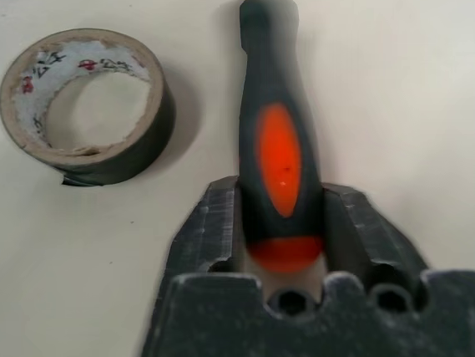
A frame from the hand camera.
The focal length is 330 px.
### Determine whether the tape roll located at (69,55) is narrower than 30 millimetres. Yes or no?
no

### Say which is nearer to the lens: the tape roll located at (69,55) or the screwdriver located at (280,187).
It's the screwdriver.

